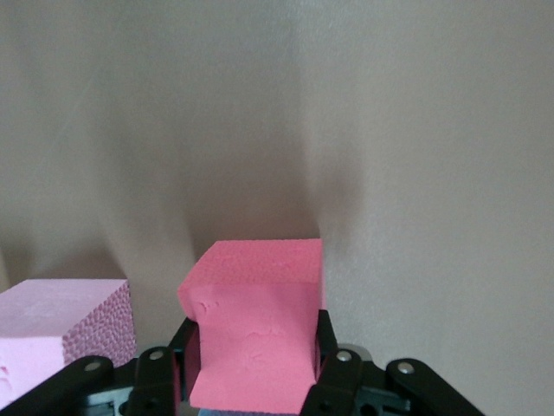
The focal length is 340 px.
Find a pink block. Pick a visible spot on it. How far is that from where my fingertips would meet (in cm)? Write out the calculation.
Where the fingertips would meet: pixel (258, 338), depth ~ 16.4 cm
Pink block: pixel (251, 294), depth ~ 12.9 cm
Ahead = object depth - fingertip depth = 12.9 - 16.4 = -3.5 cm
Right of the fingertips ~ -0.1 cm
Down from the fingertips ~ -3.0 cm
Total distance = sqrt(ahead**2 + right**2 + down**2) = sqrt((-3.5)**2 + (-0.1)**2 + (-3.0)**2) = 4.6 cm
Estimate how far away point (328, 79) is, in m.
0.169
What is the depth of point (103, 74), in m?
0.173
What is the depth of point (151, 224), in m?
0.190
